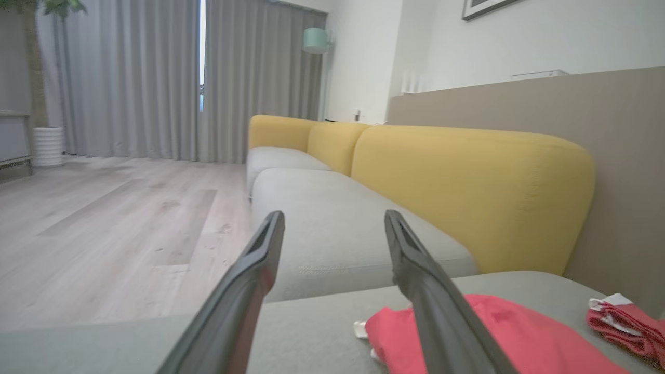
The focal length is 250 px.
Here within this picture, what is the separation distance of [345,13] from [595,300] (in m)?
3.167

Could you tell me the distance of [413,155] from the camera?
1.061m

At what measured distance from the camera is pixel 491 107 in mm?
1067

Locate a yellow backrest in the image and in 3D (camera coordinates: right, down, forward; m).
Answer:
(467, 182), at (0.426, -0.048, 0.790)

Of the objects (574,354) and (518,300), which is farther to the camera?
(518,300)

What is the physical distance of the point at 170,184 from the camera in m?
2.134

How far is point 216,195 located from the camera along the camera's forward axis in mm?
1990

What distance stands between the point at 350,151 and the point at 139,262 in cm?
126.8

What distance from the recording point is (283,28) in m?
3.168

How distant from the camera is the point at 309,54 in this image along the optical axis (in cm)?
334.9

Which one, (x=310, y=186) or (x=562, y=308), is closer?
(x=562, y=308)

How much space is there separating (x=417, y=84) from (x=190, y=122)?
271.5 cm

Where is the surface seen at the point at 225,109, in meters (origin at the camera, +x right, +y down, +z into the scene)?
(-1.350, -1.129, 3.210)

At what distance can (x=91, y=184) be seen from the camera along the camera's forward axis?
188.5cm

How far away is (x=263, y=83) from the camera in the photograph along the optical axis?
10.713 feet

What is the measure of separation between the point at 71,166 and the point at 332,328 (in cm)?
322.6

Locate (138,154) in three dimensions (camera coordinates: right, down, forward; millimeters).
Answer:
(-2353, -534, 3027)

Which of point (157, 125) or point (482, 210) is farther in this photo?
point (157, 125)
